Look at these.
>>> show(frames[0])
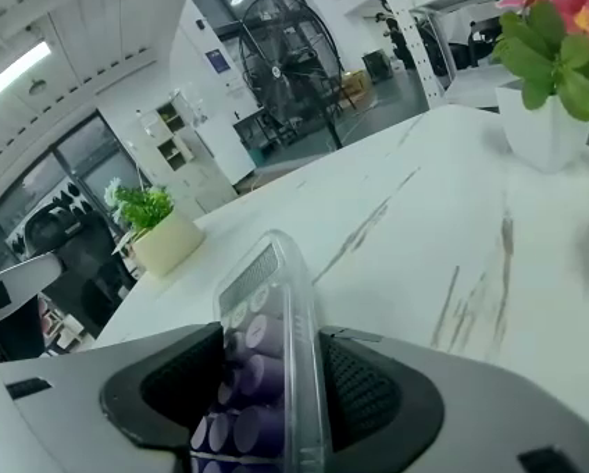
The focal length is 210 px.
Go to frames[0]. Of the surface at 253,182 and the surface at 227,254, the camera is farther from the surface at 253,182.
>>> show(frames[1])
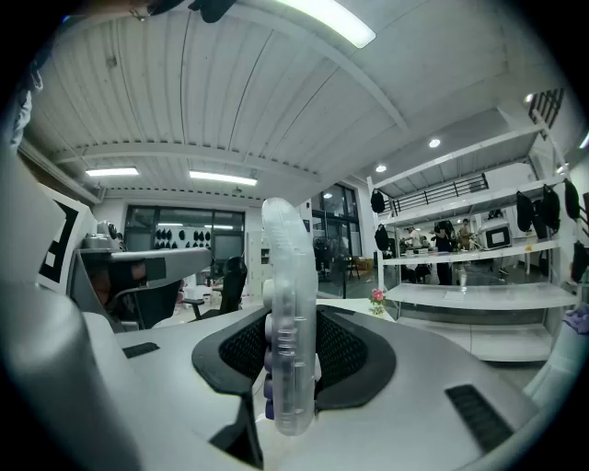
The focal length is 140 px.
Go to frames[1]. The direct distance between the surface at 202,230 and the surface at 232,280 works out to 306.1 centimetres.
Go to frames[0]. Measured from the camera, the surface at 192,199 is 270.4 centimetres away.
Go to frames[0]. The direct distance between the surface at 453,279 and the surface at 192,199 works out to 305.8 centimetres.
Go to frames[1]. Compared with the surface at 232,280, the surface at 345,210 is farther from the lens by 542.0 centimetres.
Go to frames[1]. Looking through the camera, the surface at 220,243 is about 365.6 centimetres away.
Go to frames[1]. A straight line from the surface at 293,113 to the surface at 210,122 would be 110.4 centimetres long.
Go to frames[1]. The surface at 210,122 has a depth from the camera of 134.0 centimetres.
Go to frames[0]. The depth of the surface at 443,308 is 10.6 centimetres.
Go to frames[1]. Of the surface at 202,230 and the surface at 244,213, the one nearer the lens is the surface at 202,230.
